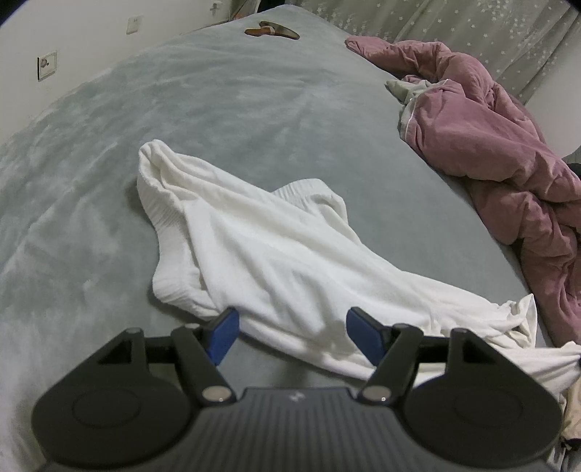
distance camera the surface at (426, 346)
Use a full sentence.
Looking through the camera, the surface at (426, 346) is about 8 centimeters away.
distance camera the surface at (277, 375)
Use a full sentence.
Looking through the camera, the surface at (277, 375) is about 16 centimeters away.
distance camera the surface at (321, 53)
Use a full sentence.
Looking through the camera, the surface at (321, 53) is about 61 centimeters away.
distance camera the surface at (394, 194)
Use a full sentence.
Looking through the camera, the surface at (394, 194) is about 33 centimeters away.
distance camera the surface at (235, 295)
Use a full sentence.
Looking through the camera, the surface at (235, 295) is about 15 centimeters away.
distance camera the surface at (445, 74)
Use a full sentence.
Looking through the camera, the surface at (445, 74) is about 57 centimeters away.
